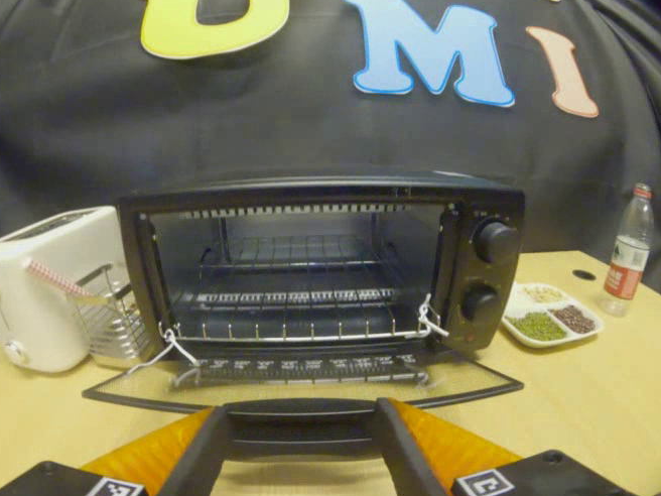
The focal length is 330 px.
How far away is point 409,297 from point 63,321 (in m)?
0.398

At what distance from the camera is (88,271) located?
0.313m

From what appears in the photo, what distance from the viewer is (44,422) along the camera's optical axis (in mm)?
178

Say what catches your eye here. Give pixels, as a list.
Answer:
- oven (321, 264)
- bottle (628, 251)

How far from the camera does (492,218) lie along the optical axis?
25.1 cm

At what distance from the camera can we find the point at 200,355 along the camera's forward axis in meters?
0.303

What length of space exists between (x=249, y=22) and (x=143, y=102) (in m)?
0.269

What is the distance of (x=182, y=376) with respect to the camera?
0.951 feet

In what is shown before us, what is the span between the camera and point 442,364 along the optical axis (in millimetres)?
309

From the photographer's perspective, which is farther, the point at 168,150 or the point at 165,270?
the point at 168,150

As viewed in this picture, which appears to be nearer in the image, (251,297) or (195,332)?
(195,332)

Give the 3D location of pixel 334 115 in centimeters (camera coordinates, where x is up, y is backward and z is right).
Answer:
(27.0, -53.5, 1.2)

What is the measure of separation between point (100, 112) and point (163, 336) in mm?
530

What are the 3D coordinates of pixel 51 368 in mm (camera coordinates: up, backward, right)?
(-160, -250, -328)

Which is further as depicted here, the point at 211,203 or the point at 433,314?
the point at 433,314

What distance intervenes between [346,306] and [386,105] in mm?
421

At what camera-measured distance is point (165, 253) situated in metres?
0.283

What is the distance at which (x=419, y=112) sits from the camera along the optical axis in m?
0.545
